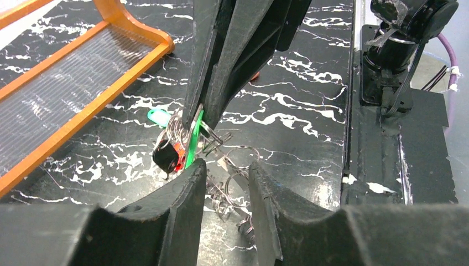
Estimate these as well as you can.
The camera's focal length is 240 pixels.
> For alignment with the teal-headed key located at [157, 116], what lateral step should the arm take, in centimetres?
Left: 11.0 cm
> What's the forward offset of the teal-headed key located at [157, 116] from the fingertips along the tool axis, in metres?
About 0.177 m
